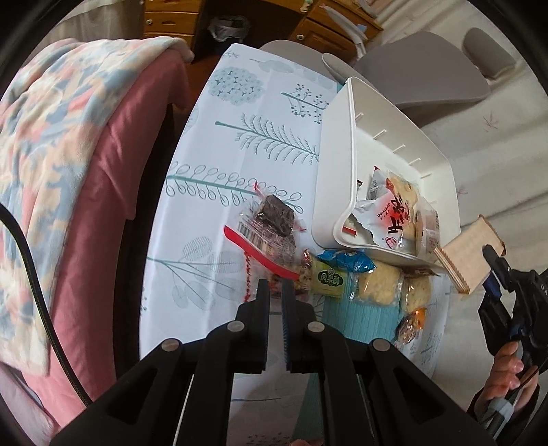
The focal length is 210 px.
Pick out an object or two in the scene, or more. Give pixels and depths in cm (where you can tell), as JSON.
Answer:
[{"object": "green packet", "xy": [325, 280], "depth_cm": 23.8}, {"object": "white plastic bin", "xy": [346, 165], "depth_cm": 19.9}, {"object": "grey chair", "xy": [421, 75]}, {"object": "red-and-white bag", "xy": [390, 220], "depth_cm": 24.0}, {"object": "blue packet", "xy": [346, 259], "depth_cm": 22.5}]

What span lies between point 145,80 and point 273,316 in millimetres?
535

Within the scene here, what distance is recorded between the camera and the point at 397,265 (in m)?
0.266

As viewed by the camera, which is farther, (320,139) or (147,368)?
(320,139)

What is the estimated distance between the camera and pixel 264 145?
25.2cm

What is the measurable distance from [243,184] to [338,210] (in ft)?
0.357

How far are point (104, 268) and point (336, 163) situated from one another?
477 mm

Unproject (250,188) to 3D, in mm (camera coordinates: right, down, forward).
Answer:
(-25, -50, 237)

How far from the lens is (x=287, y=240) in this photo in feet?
0.710

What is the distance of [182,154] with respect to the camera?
212 mm

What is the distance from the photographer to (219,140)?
0.231 meters

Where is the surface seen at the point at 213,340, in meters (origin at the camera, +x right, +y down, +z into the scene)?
(-0.020, 0.037, 0.064)

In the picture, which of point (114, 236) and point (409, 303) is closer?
point (409, 303)

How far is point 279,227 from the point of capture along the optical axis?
211 mm

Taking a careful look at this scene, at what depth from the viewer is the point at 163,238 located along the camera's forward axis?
0.195m

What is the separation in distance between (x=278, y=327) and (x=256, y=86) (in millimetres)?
332

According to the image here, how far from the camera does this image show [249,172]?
9.43 inches

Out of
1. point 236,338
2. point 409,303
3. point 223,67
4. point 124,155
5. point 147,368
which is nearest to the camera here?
point 147,368
